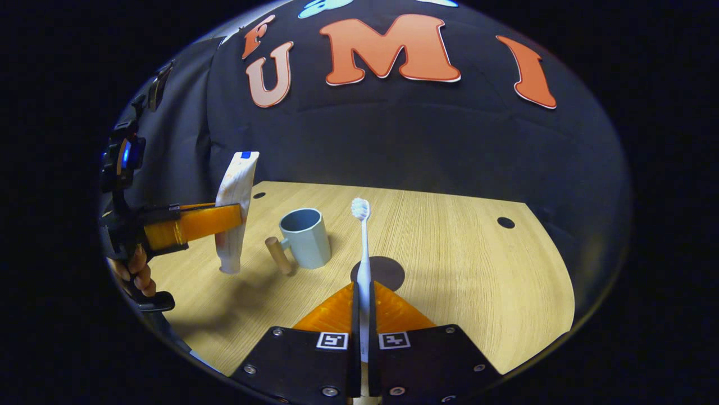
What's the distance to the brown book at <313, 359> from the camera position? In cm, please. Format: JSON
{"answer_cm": null}

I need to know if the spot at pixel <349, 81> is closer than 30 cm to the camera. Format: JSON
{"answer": false}

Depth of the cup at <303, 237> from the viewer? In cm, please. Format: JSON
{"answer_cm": 28.4}

